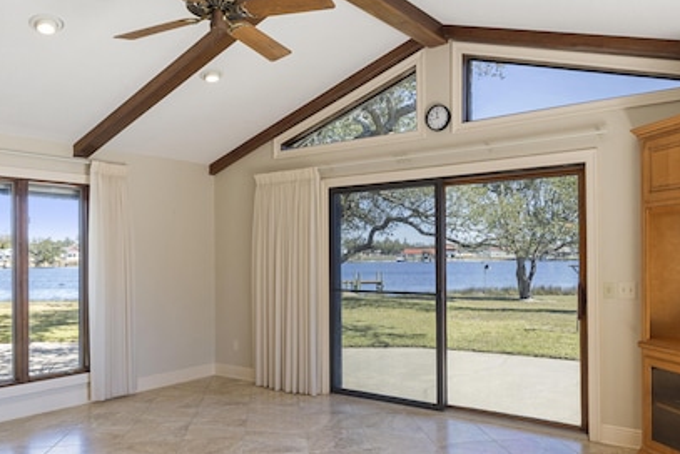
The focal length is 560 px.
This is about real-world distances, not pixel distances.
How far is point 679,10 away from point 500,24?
4.25ft

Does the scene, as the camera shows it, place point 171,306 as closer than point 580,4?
No

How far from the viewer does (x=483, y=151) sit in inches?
177

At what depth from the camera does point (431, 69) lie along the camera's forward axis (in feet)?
15.9

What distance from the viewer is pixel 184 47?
4.20 metres

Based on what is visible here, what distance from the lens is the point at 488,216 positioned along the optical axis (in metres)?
4.59

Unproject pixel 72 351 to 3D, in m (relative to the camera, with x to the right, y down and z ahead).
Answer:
(-2.52, 1.18, 5.32)

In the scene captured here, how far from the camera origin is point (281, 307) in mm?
5594

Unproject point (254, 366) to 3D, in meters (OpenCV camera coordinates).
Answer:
(-0.90, 1.49, 5.92)

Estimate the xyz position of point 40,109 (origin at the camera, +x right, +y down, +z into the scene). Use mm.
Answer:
(-2396, -940, 4620)

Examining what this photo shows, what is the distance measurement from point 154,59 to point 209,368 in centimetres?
352

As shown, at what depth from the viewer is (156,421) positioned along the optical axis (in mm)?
4606

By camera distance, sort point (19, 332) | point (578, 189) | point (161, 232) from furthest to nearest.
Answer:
point (161, 232)
point (19, 332)
point (578, 189)

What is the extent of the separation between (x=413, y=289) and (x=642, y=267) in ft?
6.43

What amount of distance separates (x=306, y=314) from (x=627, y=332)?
9.35ft

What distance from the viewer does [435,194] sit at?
191 inches

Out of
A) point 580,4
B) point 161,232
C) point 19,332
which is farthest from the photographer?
point 161,232

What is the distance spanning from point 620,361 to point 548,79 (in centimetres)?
216

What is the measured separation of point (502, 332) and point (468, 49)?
2.38 metres

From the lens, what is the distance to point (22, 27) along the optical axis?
3.64 meters

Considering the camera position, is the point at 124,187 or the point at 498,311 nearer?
the point at 498,311

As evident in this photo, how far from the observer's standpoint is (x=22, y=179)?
4.98m

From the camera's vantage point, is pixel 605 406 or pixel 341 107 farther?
pixel 341 107
